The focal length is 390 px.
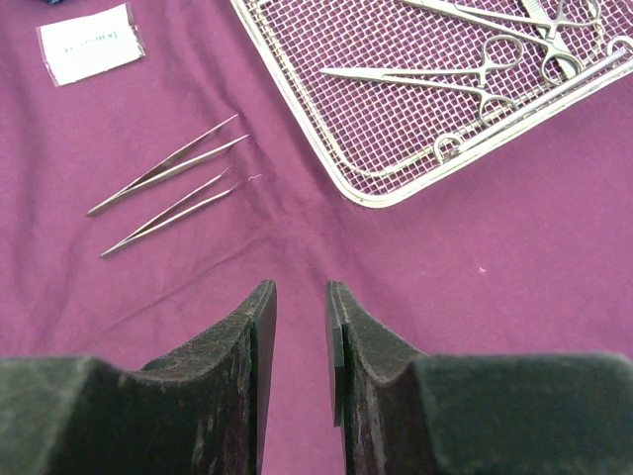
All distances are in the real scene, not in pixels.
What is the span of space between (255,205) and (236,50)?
11.5 centimetres

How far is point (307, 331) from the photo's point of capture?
10.90 inches

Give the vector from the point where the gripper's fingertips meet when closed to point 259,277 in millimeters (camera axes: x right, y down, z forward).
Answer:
(-35, 9, 131)

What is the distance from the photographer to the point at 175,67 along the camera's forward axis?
0.286 meters

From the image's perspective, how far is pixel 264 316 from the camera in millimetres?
115

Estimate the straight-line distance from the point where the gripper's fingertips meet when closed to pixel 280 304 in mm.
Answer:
134

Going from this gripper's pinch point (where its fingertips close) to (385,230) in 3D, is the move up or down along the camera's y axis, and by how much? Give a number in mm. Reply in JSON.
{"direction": "up", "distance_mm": 25}

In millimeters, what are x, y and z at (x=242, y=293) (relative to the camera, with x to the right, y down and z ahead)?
(-54, 39, 280)

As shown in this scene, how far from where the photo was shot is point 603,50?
0.273 metres

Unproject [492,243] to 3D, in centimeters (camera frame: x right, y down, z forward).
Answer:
(12.3, 0.3, 27.5)

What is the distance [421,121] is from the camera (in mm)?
277

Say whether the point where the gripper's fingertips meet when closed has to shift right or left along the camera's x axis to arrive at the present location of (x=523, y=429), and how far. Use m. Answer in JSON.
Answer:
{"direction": "right", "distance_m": 0.023}

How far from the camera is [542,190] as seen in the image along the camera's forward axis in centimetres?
27.5

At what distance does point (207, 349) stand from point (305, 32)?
26.4 centimetres

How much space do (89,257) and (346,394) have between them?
0.273 m

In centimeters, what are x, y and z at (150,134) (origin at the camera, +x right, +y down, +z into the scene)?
(-12.3, -7.7, 28.5)

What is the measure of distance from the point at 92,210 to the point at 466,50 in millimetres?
295

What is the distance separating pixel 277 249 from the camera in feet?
0.914

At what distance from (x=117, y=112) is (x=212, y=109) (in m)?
0.072

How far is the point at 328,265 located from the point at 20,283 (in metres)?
0.229

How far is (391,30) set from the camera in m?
0.281

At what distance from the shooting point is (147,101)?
286 millimetres
